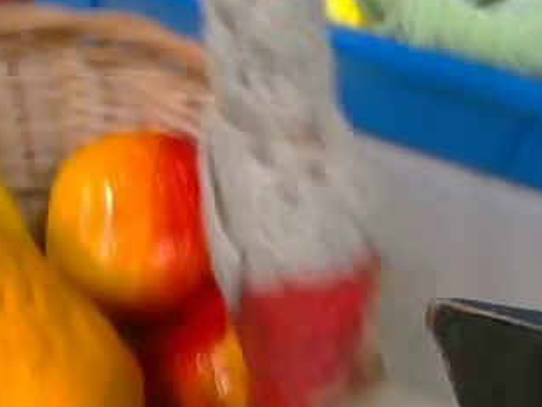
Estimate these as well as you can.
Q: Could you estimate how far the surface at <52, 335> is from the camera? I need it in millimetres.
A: 163 mm
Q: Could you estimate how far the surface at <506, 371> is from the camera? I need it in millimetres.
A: 89 mm
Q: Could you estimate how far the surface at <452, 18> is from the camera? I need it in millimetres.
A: 375 mm
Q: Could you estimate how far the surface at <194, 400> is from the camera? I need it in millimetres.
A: 191 mm
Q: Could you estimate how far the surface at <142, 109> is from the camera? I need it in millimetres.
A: 247 mm
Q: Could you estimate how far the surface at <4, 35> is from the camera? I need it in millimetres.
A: 233 mm
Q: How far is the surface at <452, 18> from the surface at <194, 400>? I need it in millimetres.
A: 262 mm
